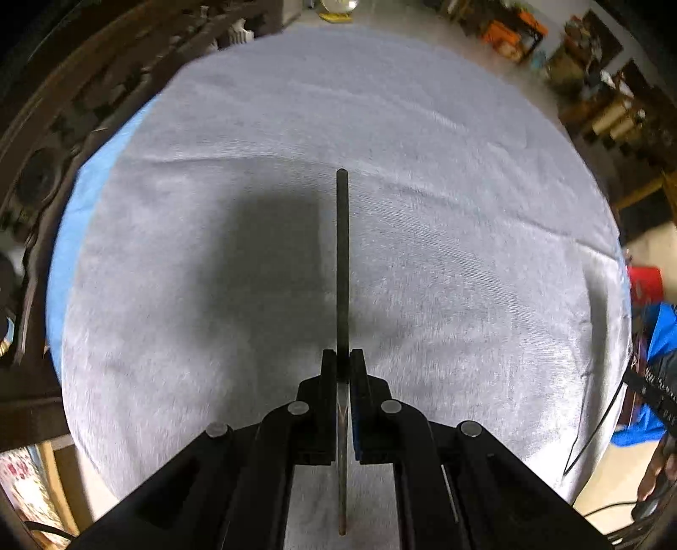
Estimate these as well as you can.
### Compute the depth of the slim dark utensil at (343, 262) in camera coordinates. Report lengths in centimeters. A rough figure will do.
About 11 centimeters

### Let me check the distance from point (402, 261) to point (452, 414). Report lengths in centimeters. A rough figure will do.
About 9 centimeters

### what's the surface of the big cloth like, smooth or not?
wrinkled, with creases

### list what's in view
A black gripper, a slim dark stick-like object, a grey cloth, carved dark wood, something bright blue, something red, part of a hand and background clutter.

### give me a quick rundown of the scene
A black two-jaw gripper is holding a long thin dark stick-like object over a grey cloth. Ornate dark woodwork runs along the left, and there's a cluttered room in the background. Part of a person's hand shows at the right edge.

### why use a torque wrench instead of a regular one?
It lets you tighten a bolt to a set torque so you don't over- or under-tighten it.

